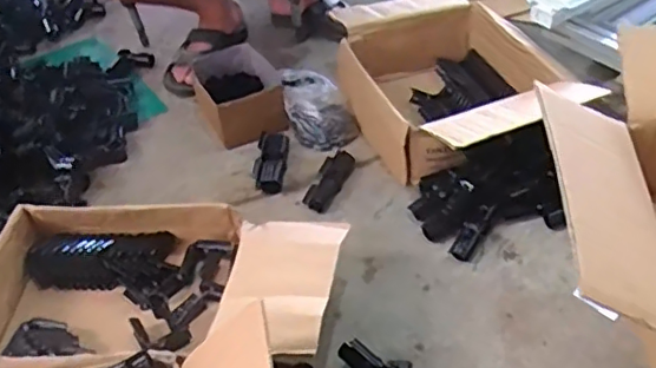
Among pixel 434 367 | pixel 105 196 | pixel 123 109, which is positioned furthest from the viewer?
pixel 123 109

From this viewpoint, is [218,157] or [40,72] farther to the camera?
[40,72]

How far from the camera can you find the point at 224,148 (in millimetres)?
1272

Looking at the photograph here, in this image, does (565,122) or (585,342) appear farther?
(585,342)

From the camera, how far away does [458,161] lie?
3.704 ft

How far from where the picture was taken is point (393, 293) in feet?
3.33

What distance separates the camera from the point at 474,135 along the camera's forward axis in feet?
3.22

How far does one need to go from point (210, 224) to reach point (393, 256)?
0.29 m

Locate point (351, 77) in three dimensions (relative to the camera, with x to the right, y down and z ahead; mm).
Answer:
(43, -202, 1288)

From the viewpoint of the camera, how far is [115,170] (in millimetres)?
1251

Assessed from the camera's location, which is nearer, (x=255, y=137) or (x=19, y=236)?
(x=19, y=236)

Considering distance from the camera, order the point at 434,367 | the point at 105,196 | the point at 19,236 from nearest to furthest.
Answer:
the point at 434,367, the point at 19,236, the point at 105,196

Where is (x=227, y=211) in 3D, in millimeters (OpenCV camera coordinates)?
(-148, 41, 1002)

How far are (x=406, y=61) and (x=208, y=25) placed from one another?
0.45 meters

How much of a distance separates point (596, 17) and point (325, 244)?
71.5 cm

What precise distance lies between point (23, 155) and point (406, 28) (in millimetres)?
753

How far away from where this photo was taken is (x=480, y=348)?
0.91 metres

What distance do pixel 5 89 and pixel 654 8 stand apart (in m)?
1.25

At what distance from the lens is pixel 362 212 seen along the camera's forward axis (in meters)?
1.13

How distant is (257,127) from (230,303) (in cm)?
50.5

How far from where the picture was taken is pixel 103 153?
1267 mm

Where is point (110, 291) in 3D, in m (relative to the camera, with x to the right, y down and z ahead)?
(-0.316, 0.157, 0.992)

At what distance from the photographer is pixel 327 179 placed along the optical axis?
3.859 feet
